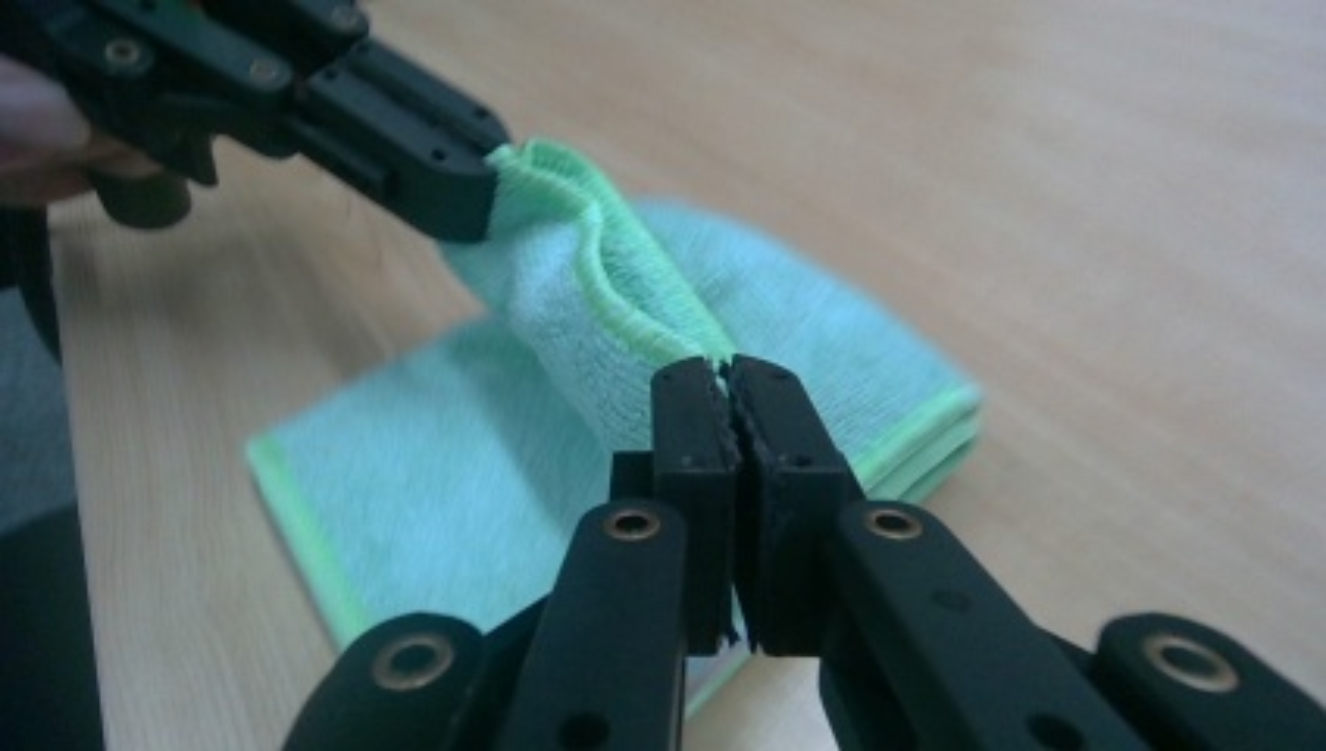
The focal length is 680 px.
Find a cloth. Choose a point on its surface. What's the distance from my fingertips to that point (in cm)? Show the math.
Where the fingertips would meet: pixel (715, 414), depth ≈ 11.2 cm
Cloth: pixel (370, 505), depth ≈ 15.6 cm
Forward = object depth - fingertip depth = 15.6 - 11.2 = 4.4 cm
Right of the fingertips ≈ -7.6 cm
Down from the fingertips ≈ 2.4 cm
Total distance = sqrt(forward^2 + right^2 + down^2) = sqrt(4.4^2 + (-7.6)^2 + 2.4^2) = 9.1 cm
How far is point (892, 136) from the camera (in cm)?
26.3
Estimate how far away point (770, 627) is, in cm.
7.7
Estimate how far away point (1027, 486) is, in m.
0.15
